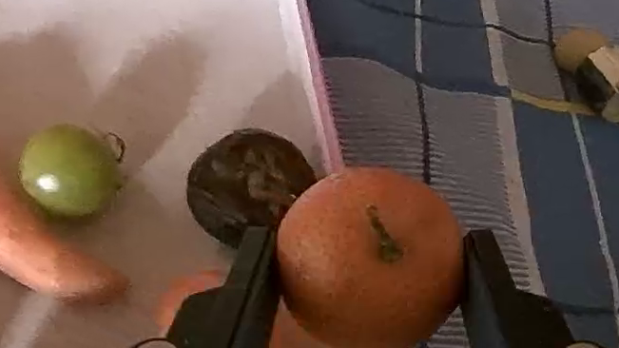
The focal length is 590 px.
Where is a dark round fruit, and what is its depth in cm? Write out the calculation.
Location: (247, 181)
Endpoints: (202, 225), (287, 140)
Size in pixels = √((287 − 202)² + (225 − 140)²) = 120 px
True size ≈ 4.0 cm
Depth = focal length × true size ÷ size in pixels = 590 × 4.0 ÷ 120 = 19.7 cm
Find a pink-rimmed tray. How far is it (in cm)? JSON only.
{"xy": [163, 30], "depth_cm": 24.9}
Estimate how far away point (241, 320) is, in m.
0.088
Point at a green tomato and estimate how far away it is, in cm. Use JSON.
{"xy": [67, 167], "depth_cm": 16.3}
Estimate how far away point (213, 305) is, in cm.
9.1
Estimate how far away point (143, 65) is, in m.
0.233
